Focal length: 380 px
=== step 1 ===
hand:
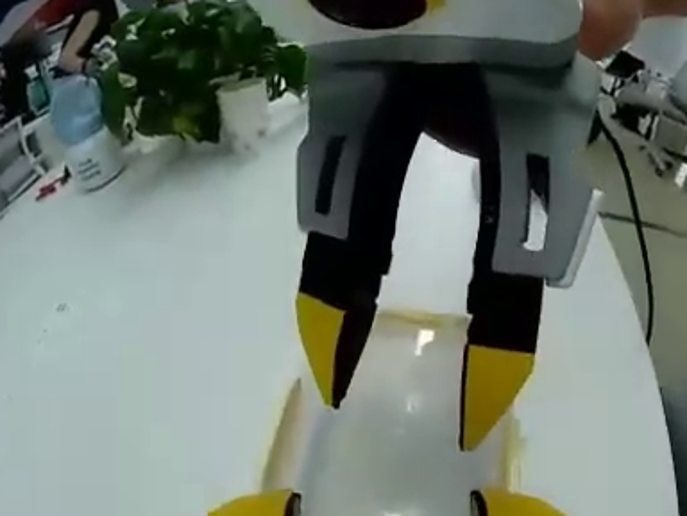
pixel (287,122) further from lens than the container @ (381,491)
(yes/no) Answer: yes
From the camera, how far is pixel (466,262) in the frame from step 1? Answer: Approximately 34.3 cm.
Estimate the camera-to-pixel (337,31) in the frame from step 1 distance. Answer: Maybe 8.9 cm.
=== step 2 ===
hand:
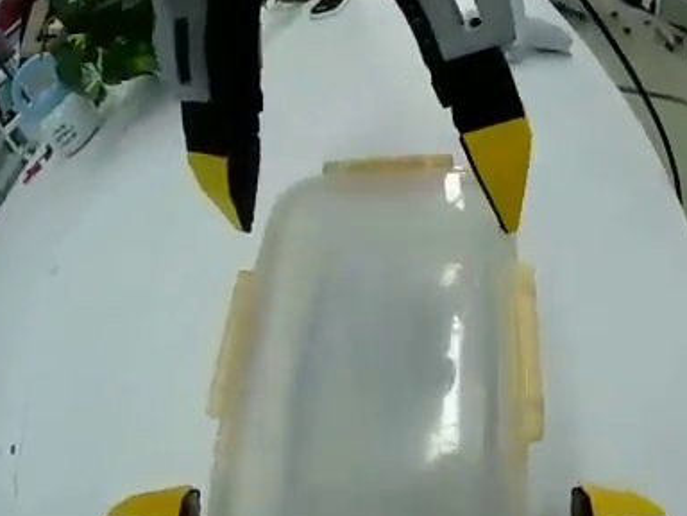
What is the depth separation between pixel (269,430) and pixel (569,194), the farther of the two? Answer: Roughly 4.5 cm farther from the camera.
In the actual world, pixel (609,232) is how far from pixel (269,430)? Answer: That's roughly 23.9 cm.
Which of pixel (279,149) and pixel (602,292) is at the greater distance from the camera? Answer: I'd go with pixel (279,149).
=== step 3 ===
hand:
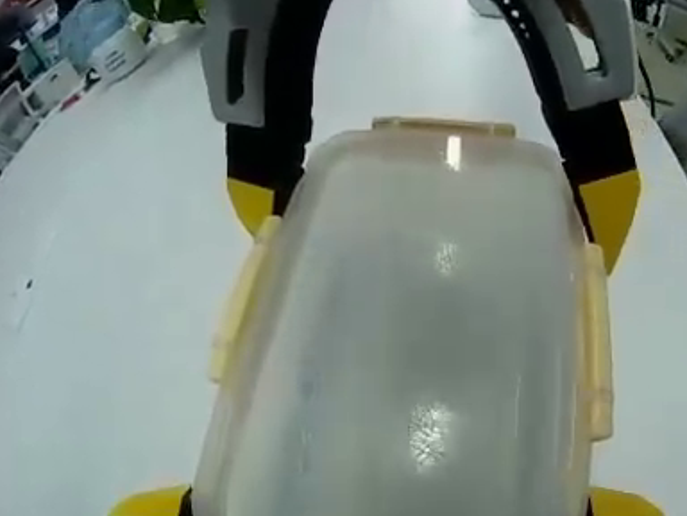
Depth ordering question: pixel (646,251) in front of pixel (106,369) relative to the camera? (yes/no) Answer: yes
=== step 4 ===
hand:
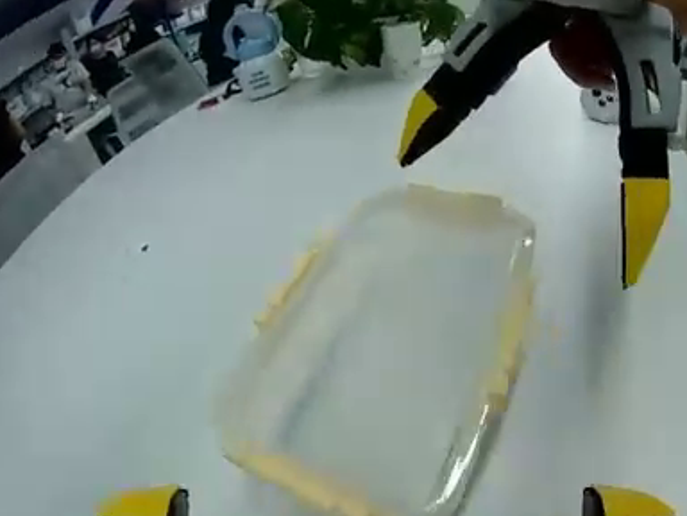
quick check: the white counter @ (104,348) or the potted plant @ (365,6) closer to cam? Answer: The white counter is closer.
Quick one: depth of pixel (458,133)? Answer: Looks like 44.6 cm.
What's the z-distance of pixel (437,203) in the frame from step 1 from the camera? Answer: 42.1 cm from the camera.
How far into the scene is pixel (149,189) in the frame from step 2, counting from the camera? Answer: Close to 37.0 cm.
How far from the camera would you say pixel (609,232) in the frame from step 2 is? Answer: It's roughly 20.2 cm from the lens.
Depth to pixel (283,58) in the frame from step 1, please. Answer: 52.4 cm.
